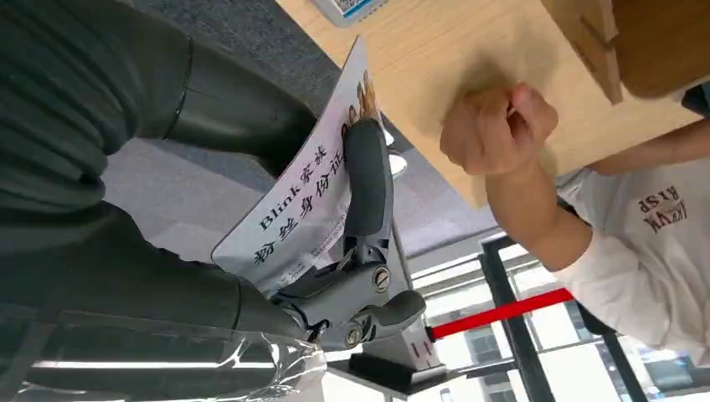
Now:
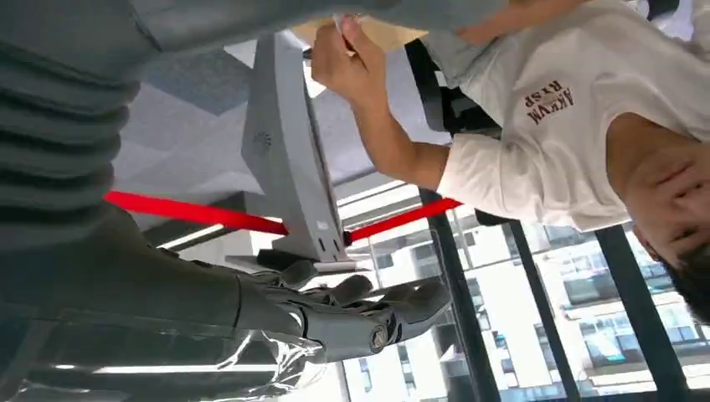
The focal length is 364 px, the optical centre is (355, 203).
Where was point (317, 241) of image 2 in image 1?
[411, 347]
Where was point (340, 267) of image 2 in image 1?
[432, 374]
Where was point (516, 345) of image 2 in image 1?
out of view
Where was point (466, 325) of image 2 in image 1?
out of view
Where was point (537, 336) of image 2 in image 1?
out of view
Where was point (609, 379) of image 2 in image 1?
out of view
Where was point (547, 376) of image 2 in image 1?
out of view
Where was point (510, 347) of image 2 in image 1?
out of view
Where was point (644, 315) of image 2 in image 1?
out of view
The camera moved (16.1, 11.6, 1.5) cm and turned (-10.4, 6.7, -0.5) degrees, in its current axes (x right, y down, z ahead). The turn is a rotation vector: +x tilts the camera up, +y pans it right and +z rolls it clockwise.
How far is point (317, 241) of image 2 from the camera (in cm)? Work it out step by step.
Same point in image 1: (411, 347)
Lens distortion: small
With the camera's turn undone = (411, 347) rotated by (10.4, -6.7, 0.5) degrees = (365, 274)
Disparity in x = 365 - 317 = 48 px
Pixels from centre = 365 - 355 = 10 px
Depth = (focal length * move right - pixels from centre * move ahead) / disparity = (364 * 16.1 - 10 * 1.5) / 48 = (5860.4 - 15) / 48 = 5845.4 / 48 = 121.8 cm
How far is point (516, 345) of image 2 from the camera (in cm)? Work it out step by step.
Same point in image 1: out of view, so can't triangulate
Depth: about 322.6 cm
